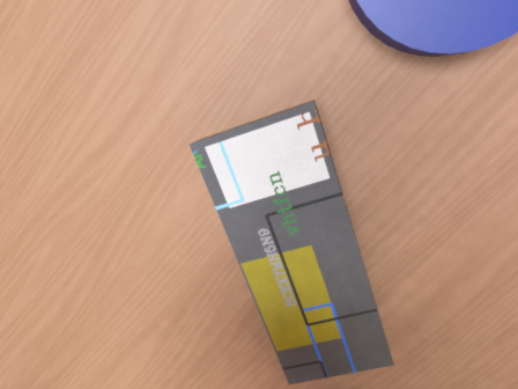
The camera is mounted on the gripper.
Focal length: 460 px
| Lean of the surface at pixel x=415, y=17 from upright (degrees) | 90 degrees |
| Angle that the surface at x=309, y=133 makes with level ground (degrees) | 9 degrees |
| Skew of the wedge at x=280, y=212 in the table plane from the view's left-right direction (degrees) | 71 degrees |
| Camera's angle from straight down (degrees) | 15 degrees |
